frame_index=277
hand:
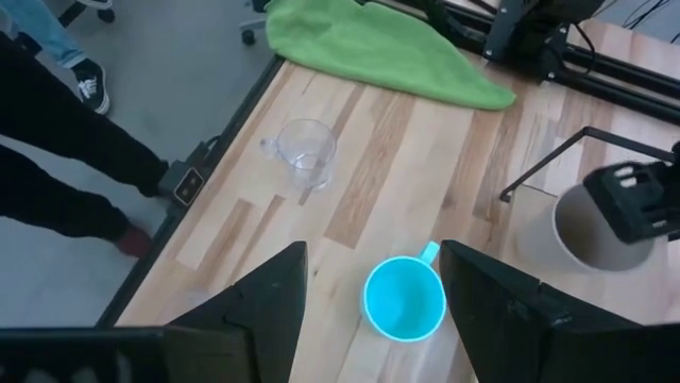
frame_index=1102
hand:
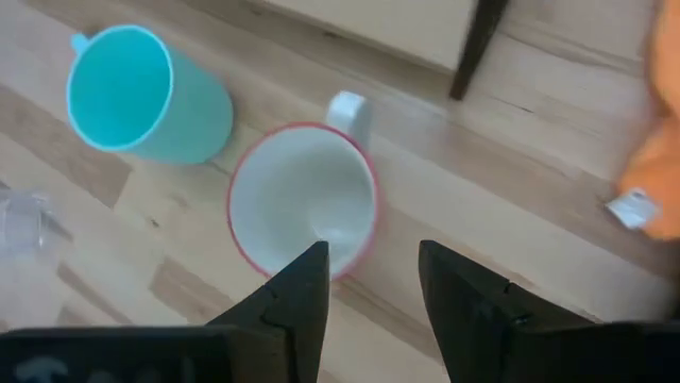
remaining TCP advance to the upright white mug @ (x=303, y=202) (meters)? around 0.09 m
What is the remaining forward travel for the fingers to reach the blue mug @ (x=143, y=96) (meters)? around 0.19 m
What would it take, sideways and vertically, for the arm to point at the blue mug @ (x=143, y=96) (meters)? 0.17 m left; 0.03 m up
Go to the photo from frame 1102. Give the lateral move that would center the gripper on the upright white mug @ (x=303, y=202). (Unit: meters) 0.03 m left
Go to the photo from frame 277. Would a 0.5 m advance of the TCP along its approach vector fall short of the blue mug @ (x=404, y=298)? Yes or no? no
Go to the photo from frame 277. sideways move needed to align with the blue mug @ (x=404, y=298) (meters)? 0.07 m right
